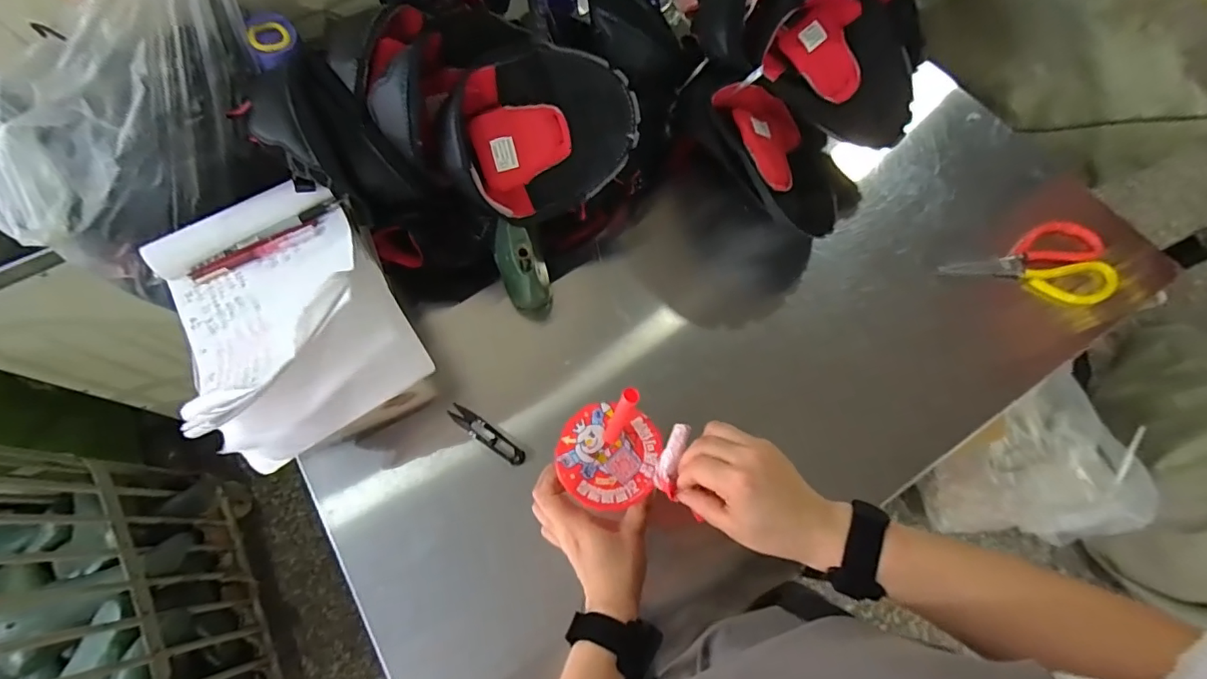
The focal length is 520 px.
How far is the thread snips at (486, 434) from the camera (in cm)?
57.2
